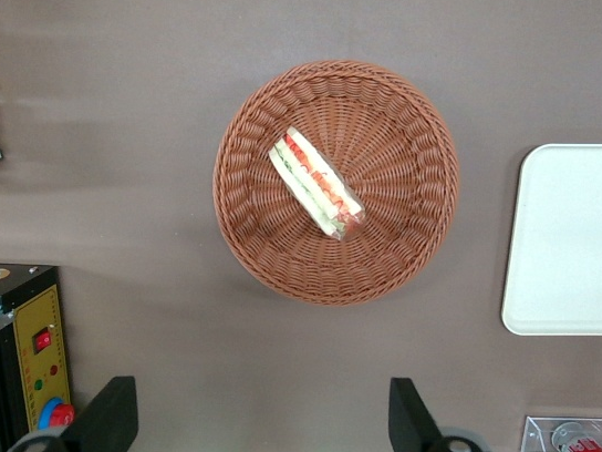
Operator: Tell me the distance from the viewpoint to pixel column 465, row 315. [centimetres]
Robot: That's 61.1cm.
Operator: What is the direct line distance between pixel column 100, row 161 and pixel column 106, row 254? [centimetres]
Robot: Looks like 12.9cm.
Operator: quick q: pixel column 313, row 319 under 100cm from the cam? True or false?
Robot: true
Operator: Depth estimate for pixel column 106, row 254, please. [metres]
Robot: Approximately 0.599m.
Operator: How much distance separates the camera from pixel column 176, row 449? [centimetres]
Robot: Depth: 66.5cm.
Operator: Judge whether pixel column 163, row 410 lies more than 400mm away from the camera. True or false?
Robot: true
